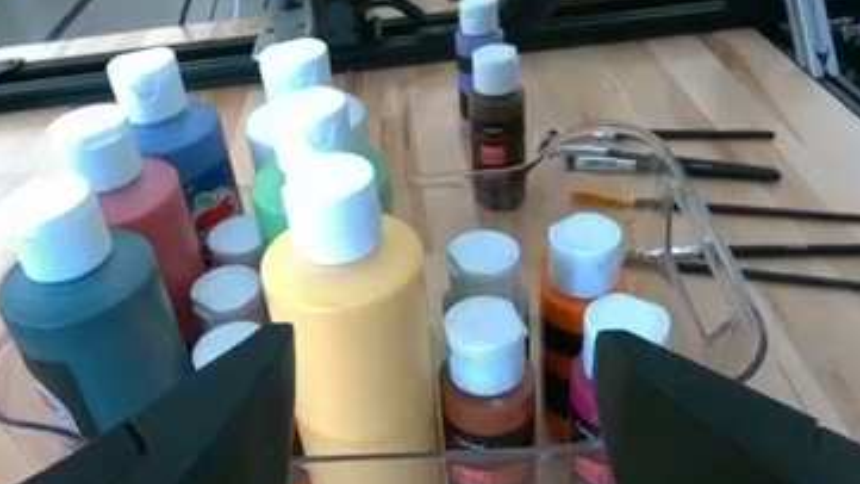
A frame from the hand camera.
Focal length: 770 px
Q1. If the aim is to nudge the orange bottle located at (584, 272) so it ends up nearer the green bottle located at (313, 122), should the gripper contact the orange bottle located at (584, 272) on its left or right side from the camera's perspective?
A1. right

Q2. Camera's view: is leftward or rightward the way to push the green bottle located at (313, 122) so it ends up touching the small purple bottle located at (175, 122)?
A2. leftward

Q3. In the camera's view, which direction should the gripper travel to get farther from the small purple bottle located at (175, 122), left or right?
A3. right

